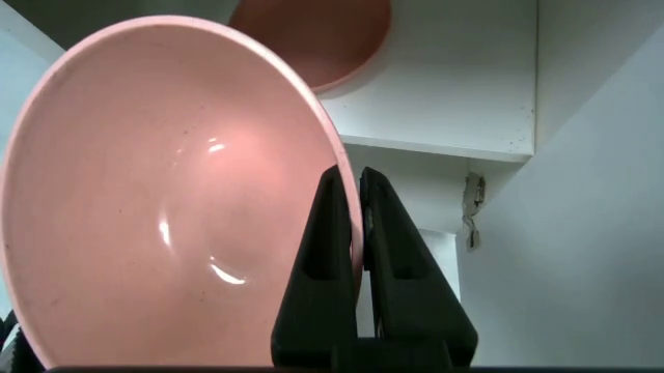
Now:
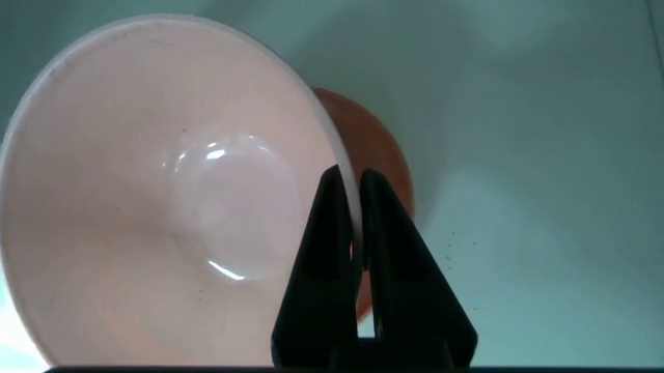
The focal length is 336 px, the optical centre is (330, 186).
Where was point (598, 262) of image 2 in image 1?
[483, 17]
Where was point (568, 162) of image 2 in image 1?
out of view
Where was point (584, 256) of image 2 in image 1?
[477, 16]
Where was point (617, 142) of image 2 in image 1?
out of view
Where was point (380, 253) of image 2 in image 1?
on the gripper
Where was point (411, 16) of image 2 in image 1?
out of view
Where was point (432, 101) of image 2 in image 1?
out of view
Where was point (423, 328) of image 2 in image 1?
on the gripper
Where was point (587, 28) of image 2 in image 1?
out of view
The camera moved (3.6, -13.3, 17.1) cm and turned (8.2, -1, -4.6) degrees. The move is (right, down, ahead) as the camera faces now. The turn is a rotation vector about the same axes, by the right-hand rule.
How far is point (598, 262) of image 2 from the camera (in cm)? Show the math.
In image 1: (483, 17)
Lens distortion: small
Without the rotation = (483, 17) rotated by (-8.2, 1, 4.6) degrees = (492, 85)
Shift in y = 85 - 262 = -177 px
Pixels from centre = 85 - 186 = -101 px
Depth = (focal length · move down - pixels from centre · move ahead) / shift = (336 · (-13.3) - (-101) · 17.1) / (-177) = (-4468.8 - (-1727.1)) / (-177) = -2741.7 / (-177) = 15.5 cm
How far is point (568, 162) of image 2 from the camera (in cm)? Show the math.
In image 1: out of view, so can't triangulate
Depth ≈ 16.9 cm
